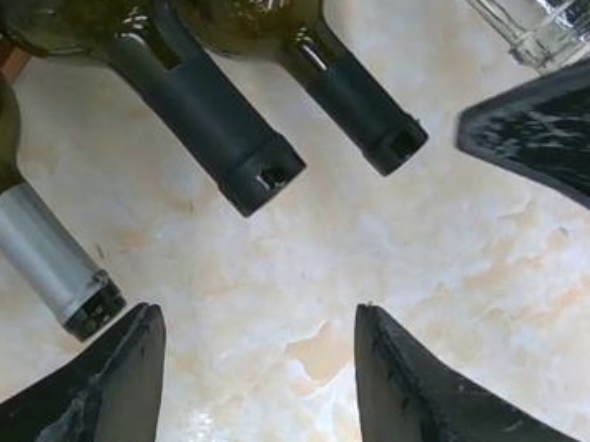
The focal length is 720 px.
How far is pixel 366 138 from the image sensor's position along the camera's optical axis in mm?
339

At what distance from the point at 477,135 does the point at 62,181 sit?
268mm

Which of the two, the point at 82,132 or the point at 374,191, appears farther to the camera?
the point at 374,191

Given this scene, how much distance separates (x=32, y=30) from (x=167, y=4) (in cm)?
4.7

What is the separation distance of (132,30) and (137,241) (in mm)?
170

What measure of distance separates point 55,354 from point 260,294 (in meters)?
0.12

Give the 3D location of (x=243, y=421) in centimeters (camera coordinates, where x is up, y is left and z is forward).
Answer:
(-10.9, 2.9, 38.8)

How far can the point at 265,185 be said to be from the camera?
0.25 metres

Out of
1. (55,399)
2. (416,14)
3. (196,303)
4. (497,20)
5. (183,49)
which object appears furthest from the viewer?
(416,14)

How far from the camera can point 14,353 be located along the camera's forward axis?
0.37 meters

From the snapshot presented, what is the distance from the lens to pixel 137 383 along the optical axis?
0.368 feet

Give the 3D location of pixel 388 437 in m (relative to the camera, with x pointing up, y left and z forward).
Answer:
(-0.033, -0.014, 0.110)

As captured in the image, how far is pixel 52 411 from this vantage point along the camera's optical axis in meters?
0.09

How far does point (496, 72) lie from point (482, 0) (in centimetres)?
26.1

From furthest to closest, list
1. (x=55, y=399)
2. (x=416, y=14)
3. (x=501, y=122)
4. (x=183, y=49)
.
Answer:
(x=416, y=14) → (x=183, y=49) → (x=501, y=122) → (x=55, y=399)

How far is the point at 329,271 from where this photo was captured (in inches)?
16.17

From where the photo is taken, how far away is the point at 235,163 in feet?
0.81

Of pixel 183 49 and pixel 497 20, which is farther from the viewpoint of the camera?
pixel 183 49

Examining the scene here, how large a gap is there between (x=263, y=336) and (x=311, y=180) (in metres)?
0.09

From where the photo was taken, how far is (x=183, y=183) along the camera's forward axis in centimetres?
40.2

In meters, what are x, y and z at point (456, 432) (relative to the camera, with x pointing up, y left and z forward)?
(-0.024, -0.018, 0.082)

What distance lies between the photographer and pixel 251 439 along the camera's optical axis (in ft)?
1.27

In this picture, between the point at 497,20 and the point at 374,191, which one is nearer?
the point at 497,20
